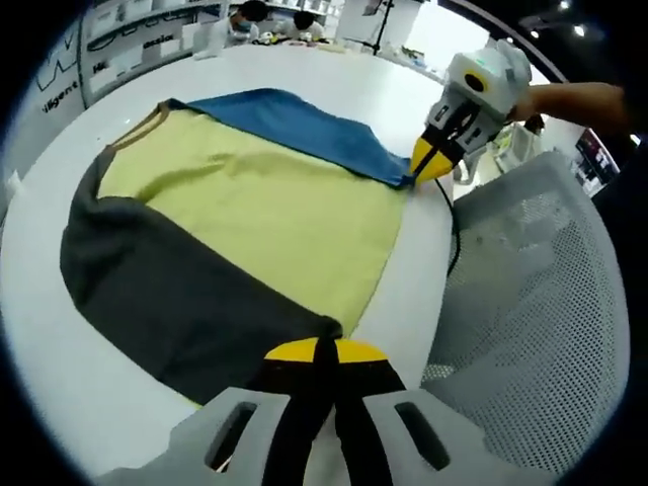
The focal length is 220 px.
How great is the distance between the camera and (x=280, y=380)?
0.07 metres

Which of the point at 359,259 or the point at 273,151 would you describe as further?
the point at 273,151

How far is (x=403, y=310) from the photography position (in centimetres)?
15.7

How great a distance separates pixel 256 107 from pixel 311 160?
0.505 ft

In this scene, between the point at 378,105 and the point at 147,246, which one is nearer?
the point at 147,246

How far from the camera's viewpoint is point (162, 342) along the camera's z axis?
101 mm

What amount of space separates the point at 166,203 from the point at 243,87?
0.33 m

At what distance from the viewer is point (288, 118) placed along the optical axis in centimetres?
26.4

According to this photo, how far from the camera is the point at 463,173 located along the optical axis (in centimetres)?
88.1

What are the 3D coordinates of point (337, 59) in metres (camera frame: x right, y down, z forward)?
(0.041, -0.821, 0.703)

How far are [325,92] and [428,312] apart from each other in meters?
0.44

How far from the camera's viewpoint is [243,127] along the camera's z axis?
0.771 ft

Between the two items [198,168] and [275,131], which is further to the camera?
[275,131]

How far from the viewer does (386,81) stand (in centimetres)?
58.4

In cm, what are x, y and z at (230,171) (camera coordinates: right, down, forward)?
(-10.0, -7.2, 19.5)

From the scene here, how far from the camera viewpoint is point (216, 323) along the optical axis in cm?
11.9

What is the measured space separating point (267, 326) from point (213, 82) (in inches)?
20.74

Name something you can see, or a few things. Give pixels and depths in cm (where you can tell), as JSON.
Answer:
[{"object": "grey mesh chair", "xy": [527, 304]}, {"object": "white table", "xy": [41, 344]}, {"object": "black cable", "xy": [458, 238]}, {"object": "garment", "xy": [233, 218], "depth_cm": 16.7}]
